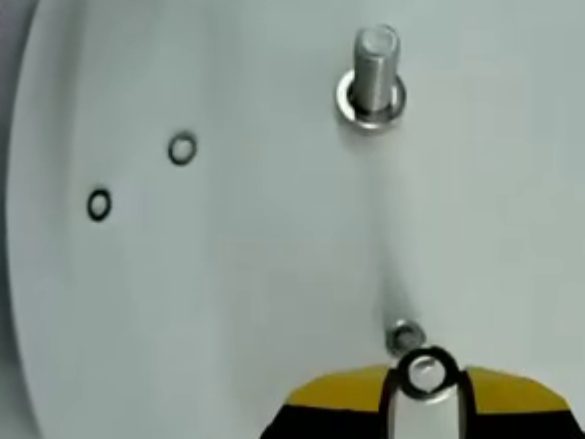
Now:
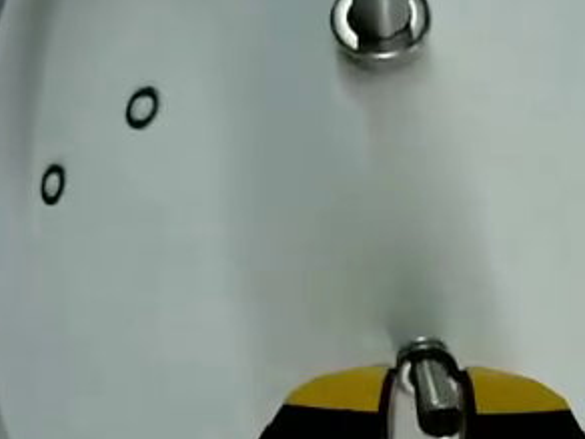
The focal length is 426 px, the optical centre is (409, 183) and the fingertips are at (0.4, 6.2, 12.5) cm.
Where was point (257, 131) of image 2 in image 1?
[277, 175]
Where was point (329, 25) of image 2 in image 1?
[332, 96]
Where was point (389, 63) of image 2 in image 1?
[376, 130]
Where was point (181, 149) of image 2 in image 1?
[216, 185]
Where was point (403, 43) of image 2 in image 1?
[386, 117]
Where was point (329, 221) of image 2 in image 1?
[334, 247]
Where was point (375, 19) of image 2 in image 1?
[368, 98]
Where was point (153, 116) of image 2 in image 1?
[192, 157]
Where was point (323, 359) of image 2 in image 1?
[322, 363]
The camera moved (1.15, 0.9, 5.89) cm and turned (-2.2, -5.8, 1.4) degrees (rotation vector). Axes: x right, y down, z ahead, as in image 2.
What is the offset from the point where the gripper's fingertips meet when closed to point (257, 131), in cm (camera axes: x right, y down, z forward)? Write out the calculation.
In image 1: (277, 175)
Lens distortion: small
With the camera's turn undone = (277, 175) rotated by (2.2, 5.8, -1.4) degrees = (322, 162)
Shift in x = 322 - 257 = 65 px
Pixels from centre = 322 - 409 = -87 px
Depth = (focal length * move right - pixels from centre * move ahead) / shift = (426 * 1.15 - (-87) * 5.89) / 65 = (489.9 - (-512.43)) / 65 = 1002.33 / 65 = 15.4 cm
Right of the camera ~ -5.8 cm
Down from the camera ~ -2.0 cm
Offset = (right, down, depth) - fingertips = (-5.8, -2.0, 15.4) - (0.4, 6.2, 12.5) = (-6.2, -8.2, 2.9) cm
If I closed now, would that point be between the fingertips? no
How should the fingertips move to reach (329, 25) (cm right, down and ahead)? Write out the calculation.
In image 1: (332, 96)
Lens distortion: too large to triangulate
Depth by eye ~ 16.0 cm
Right of the camera ~ -3.2 cm
Down from the camera ~ -6.3 cm
Offset = (right, down, depth) - fingertips = (-3.2, -6.3, 16.0) - (0.4, 6.2, 12.5) = (-3.6, -12.5, 3.5) cm
If I closed now, would that point be between the fingertips? no
